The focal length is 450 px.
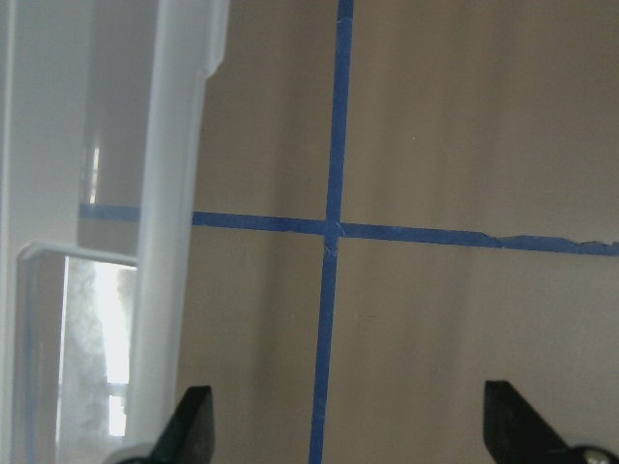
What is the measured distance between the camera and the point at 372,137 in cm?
29.7

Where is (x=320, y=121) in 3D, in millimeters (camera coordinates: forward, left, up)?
(298, -6, 74)

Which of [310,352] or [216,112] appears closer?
[216,112]

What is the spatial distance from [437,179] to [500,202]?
44 mm

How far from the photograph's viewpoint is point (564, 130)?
28.8cm

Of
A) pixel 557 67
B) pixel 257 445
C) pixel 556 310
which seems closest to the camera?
pixel 557 67

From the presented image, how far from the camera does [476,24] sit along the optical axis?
28.1cm

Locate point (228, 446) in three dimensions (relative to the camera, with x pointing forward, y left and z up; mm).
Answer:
(340, 62, -162)

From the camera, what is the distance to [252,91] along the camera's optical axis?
298 mm

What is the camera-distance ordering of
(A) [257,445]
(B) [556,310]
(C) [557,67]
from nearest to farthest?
(C) [557,67] → (B) [556,310] → (A) [257,445]

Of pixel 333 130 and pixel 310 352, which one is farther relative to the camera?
pixel 310 352

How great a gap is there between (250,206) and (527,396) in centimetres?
23.6

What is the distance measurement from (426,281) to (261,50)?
190mm

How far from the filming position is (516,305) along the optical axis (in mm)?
307

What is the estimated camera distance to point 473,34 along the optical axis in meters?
0.282

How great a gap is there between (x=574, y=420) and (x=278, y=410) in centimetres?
21.1

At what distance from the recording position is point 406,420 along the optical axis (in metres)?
0.326

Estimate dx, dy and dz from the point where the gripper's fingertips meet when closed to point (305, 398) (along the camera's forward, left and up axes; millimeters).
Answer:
(169, 16, -64)

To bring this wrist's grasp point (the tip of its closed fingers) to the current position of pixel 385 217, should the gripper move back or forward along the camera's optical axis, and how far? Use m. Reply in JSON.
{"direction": "forward", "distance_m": 0.144}

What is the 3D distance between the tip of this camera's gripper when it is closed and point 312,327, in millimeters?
161

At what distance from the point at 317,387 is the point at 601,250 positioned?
21.5 centimetres

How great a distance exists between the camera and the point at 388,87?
0.955 ft

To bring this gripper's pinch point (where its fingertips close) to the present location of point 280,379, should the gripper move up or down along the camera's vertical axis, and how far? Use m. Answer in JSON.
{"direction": "down", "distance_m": 0.049}

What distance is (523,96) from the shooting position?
11.27 inches

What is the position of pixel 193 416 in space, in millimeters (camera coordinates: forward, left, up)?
(125, 33, -51)

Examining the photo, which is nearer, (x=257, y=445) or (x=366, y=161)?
(x=366, y=161)

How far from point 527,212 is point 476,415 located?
0.487 feet
